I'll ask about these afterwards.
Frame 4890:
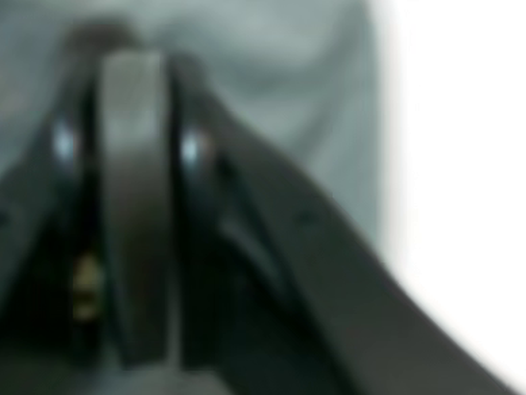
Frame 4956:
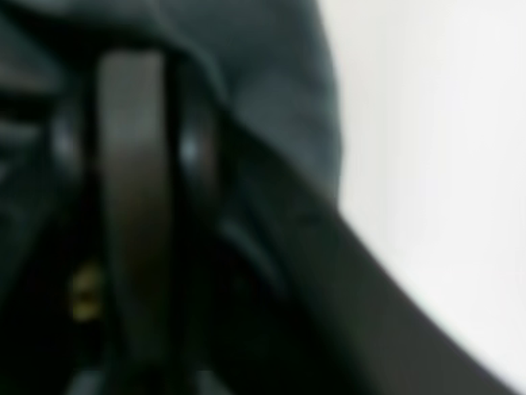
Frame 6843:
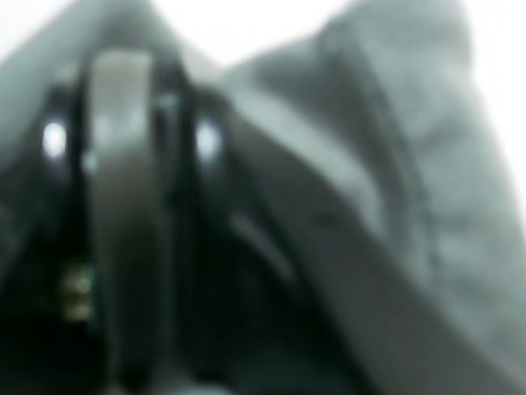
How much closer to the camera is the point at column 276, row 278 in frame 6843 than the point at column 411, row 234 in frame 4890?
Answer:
6.8 cm
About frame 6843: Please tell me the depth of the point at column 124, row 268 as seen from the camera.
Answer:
9.4 cm
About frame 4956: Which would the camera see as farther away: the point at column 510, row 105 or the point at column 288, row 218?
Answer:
the point at column 510, row 105
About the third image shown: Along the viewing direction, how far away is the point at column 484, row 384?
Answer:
6.3 cm
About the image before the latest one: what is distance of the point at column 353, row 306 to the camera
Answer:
7.1 cm
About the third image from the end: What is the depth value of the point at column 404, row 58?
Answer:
15.4 cm
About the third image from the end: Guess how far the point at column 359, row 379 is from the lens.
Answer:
6.3 cm
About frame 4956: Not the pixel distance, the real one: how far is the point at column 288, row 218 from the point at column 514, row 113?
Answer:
6.2 cm
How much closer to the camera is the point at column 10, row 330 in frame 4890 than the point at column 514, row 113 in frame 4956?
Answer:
5.8 cm
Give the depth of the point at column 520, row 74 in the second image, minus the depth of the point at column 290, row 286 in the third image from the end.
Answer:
5.2 cm
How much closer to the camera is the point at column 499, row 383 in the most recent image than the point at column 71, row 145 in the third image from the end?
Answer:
2.9 cm
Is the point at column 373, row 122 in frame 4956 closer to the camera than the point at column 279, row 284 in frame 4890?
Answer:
no
